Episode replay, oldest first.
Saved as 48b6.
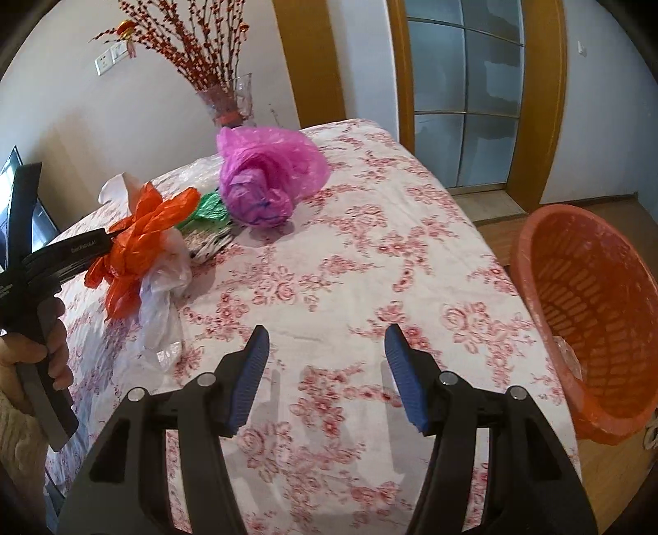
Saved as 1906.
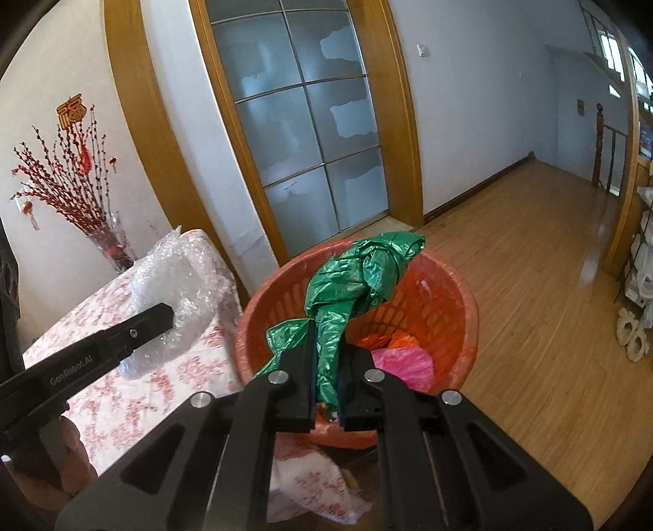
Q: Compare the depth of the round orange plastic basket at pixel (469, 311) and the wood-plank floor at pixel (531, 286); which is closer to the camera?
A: round orange plastic basket
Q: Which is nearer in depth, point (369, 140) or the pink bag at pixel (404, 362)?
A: pink bag at pixel (404, 362)
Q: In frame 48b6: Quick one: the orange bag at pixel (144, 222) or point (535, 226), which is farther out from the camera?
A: point (535, 226)
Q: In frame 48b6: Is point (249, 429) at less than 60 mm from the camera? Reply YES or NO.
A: NO.
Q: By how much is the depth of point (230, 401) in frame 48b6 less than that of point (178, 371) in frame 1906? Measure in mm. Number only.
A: 175
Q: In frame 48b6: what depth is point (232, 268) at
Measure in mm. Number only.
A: 205
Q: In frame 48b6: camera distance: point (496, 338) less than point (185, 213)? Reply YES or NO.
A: YES.
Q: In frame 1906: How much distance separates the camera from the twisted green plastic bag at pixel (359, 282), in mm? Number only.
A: 114
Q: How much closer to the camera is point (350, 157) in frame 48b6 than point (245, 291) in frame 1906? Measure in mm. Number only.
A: 883
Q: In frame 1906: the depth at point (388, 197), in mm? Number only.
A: 1795
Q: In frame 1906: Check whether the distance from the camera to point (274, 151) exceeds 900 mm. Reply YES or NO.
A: YES.
